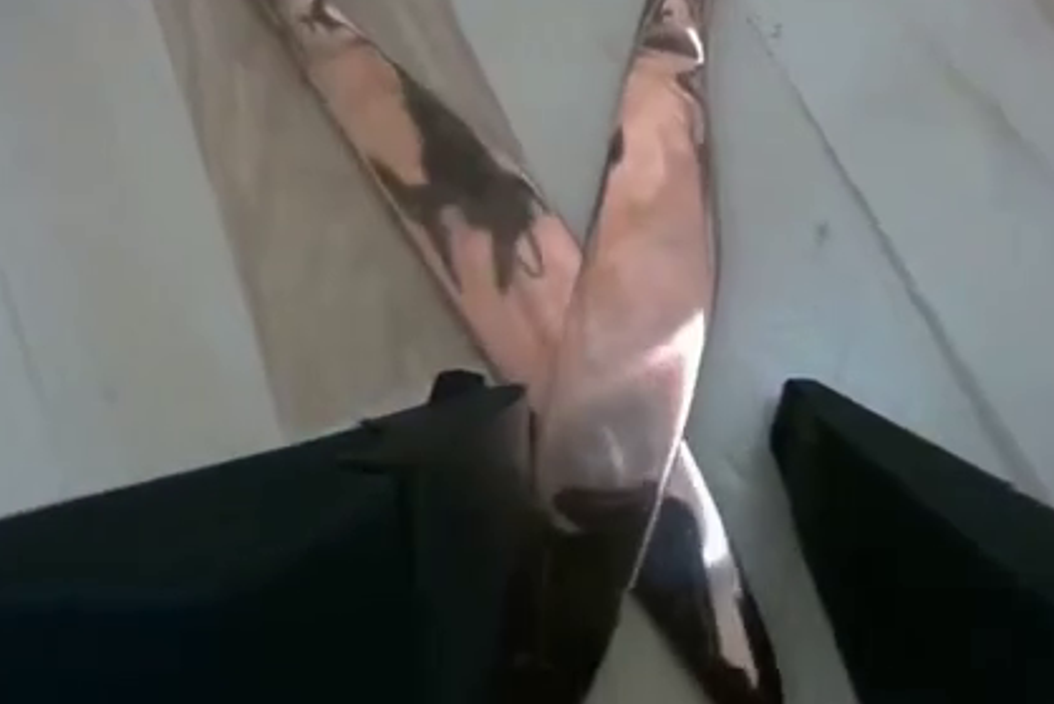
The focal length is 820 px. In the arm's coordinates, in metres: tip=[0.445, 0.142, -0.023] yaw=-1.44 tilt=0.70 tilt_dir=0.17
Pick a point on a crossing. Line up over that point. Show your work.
Crossing: pixel (608, 367)
Where the gripper would land: (667, 418)
Gap right in the image ≈ -0.008 m
Gap up in the image ≈ 0.003 m
Image right, in the arm's axes = (cos(yaw), sin(yaw)) = (cos(-1.44), sin(-1.44)) = (0.130, -0.991)
Image up, in the arm's axes = (-sin(yaw), cos(yaw)) = (0.991, 0.130)
Move = gap right × image right + gap up × image up = -0.008 × (0.130, -0.991) + 0.003 × (0.991, 0.130) = (0.002, 0.008) m
Target = tip + move = (0.445, 0.142) + (0.002, 0.008) = (0.447, 0.150) m
Length of the move = √(0.002² + 0.008²) = 0.008 m
Lined up already (within 0.02 m)? 0.008 < 0.02, so yes
